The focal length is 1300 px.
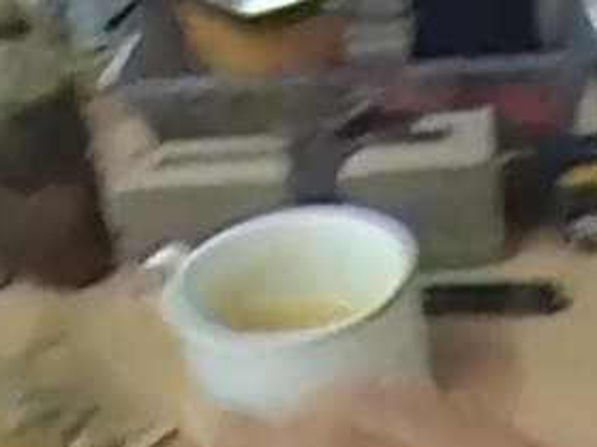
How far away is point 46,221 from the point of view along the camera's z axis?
57.7 cm

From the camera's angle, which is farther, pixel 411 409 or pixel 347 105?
pixel 347 105

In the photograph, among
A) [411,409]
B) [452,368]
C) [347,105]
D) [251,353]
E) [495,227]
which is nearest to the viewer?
[411,409]

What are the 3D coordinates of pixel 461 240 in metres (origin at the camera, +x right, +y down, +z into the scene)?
(0.070, 0.007, 0.558)

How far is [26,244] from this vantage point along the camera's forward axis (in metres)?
0.584

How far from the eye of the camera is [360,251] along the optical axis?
0.486 meters

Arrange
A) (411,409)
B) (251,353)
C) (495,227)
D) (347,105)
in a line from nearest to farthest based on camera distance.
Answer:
1. (411,409)
2. (251,353)
3. (495,227)
4. (347,105)

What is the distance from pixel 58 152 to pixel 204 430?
0.296 m

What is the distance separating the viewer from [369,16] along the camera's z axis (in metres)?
0.638

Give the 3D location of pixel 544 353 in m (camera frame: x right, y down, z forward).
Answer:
(0.099, 0.052, 0.516)

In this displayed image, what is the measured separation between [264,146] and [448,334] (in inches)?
4.89

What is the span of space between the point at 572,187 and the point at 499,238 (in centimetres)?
5.1

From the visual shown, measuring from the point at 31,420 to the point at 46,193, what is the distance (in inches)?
6.35

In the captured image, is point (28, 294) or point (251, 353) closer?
point (251, 353)

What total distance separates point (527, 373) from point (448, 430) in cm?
21.4

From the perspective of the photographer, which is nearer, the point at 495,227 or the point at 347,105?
the point at 495,227

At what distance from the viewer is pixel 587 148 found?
0.602 metres

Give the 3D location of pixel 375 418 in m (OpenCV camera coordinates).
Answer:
(0.018, 0.046, 0.307)

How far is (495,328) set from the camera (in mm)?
519

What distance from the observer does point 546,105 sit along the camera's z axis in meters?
0.619

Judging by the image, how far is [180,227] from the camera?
57.1cm

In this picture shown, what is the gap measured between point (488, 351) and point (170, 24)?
262 millimetres

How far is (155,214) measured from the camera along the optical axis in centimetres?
57.2
